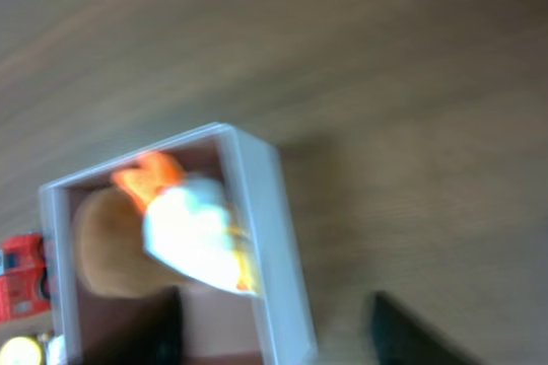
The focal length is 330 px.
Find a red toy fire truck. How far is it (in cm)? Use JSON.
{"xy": [9, 270], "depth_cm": 35.1}
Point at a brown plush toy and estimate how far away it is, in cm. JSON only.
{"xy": [120, 273], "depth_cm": 27.7}
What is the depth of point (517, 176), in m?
0.25
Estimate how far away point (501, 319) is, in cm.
24.6
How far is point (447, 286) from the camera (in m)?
0.26
